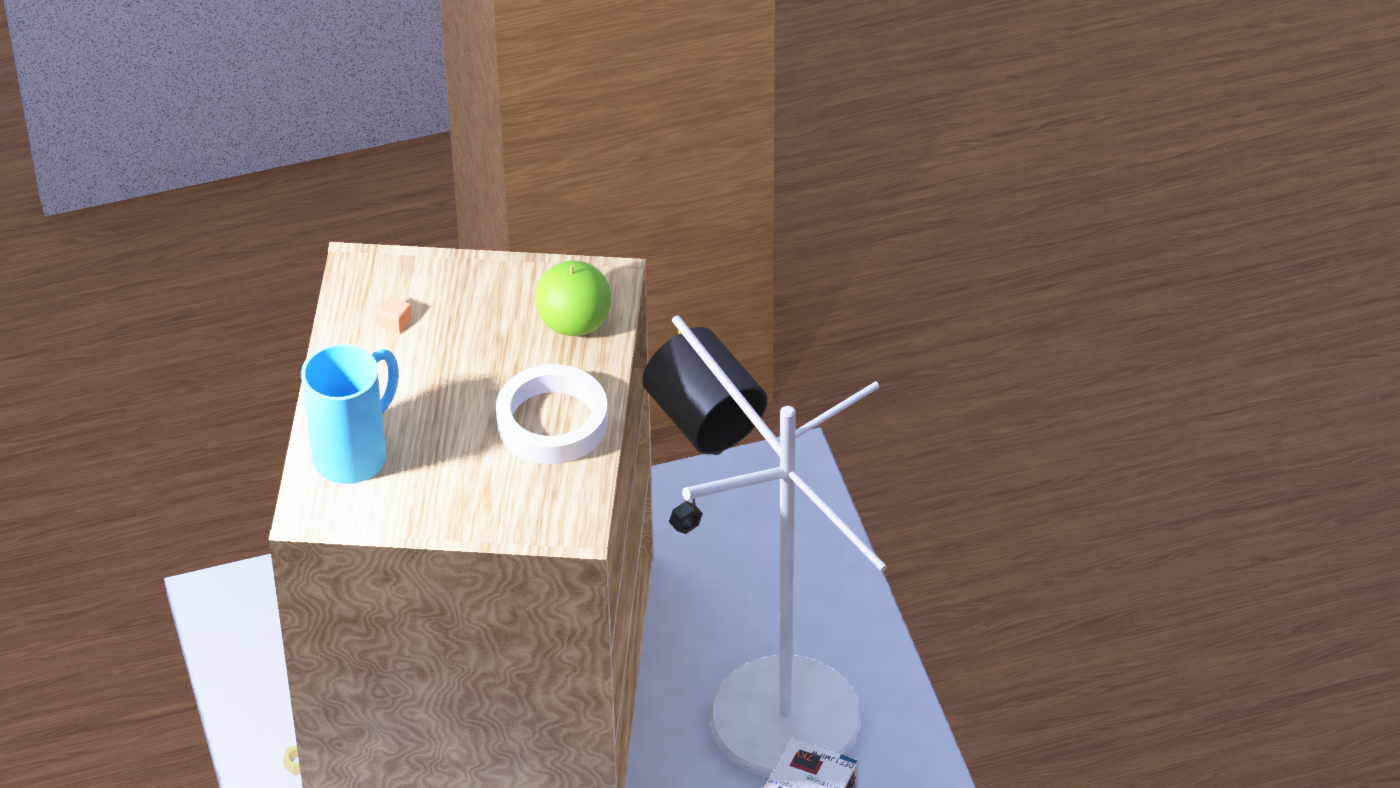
What's the camera's distance to the mug at (347, 410)?
A) 8.3 meters
B) 12.5 meters
C) 3.6 meters
D) 5.5 meters
C)
So how far is point (635, 374) from the mug at (347, 410)?
A) 0.2 meters
B) 0.4 meters
B)
What's the range from the camera to point (374, 462)?
A) 7.6 meters
B) 15.6 meters
C) 3.7 meters
C)
Report the depth value at the cube at (394, 315).
A) 3.8 meters
B) 17.8 meters
C) 1.8 meters
D) 8.2 meters
A)
Give me the range from the camera to point (1346, 744).
A) 7.3 meters
B) 5.1 meters
B)
